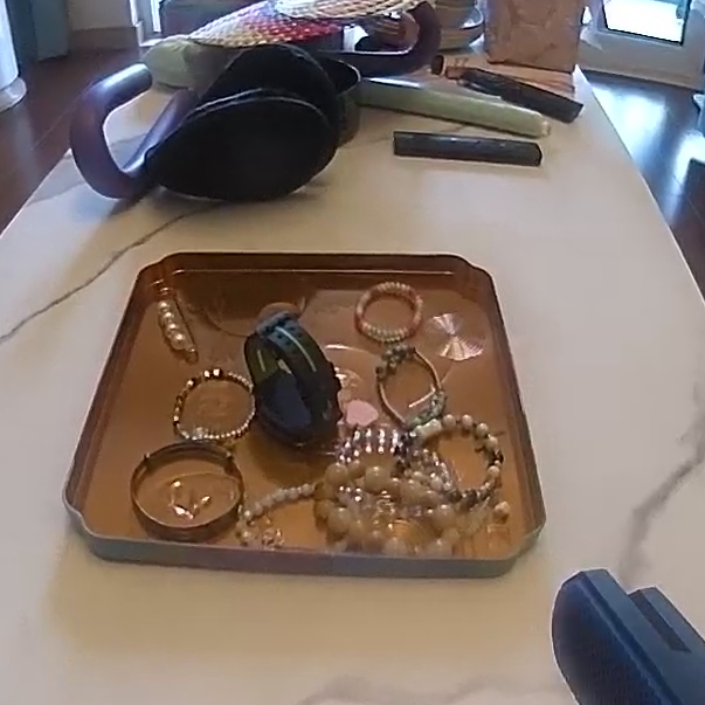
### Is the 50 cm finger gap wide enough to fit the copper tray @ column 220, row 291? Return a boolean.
true

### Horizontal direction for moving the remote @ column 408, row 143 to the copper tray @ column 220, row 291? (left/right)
left

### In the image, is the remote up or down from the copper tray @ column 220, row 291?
up

